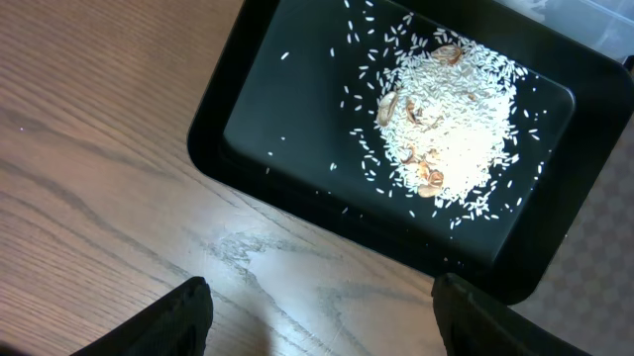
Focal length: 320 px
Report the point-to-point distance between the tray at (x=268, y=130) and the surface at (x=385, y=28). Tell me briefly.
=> approx 120 mm
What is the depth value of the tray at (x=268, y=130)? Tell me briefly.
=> 254 mm, roughly.
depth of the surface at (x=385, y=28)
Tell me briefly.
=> Close to 246 mm.
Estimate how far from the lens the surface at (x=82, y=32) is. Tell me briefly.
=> The camera is 249 mm from the surface at (x=82, y=32).
